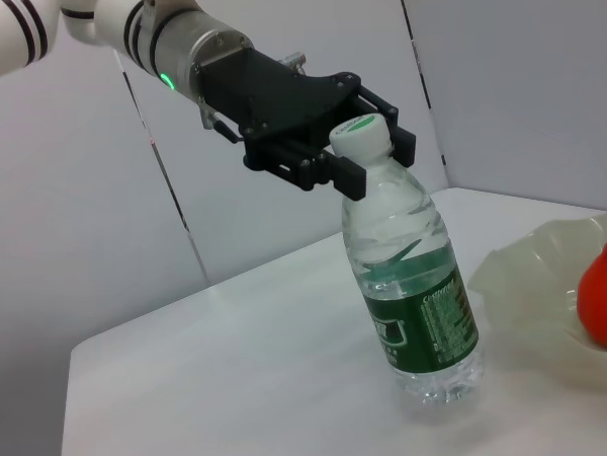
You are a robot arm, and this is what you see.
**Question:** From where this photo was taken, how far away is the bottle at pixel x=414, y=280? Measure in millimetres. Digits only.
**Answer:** 359

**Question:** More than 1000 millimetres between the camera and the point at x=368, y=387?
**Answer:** nope

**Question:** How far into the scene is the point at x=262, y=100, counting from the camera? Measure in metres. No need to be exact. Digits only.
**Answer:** 0.37

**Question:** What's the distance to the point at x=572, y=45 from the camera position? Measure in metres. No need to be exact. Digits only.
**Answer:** 0.62

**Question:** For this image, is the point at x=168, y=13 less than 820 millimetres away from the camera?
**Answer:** yep

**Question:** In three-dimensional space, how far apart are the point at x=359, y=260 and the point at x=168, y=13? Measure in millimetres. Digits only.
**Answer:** 208

